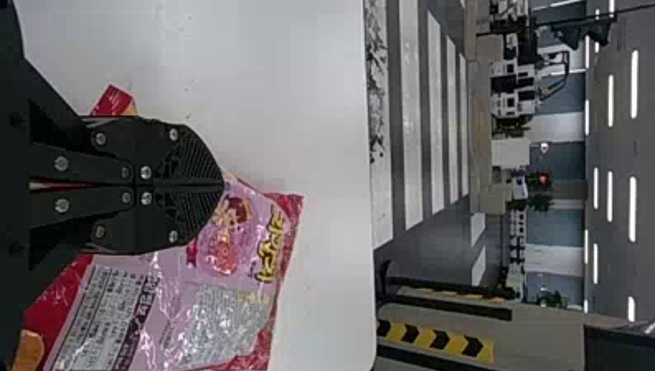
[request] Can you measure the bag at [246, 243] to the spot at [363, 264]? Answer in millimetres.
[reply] Around 351 mm, point to point.
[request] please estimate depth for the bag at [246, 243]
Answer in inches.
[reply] It's 12.2 in away.
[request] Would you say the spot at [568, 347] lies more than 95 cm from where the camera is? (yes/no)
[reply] Yes.
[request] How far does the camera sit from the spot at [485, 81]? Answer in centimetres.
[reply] Its depth is about 699.3 cm.
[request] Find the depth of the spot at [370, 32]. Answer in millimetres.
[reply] It's 2511 mm away.
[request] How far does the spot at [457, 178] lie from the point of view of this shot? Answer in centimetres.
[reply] Roughly 527.3 cm.
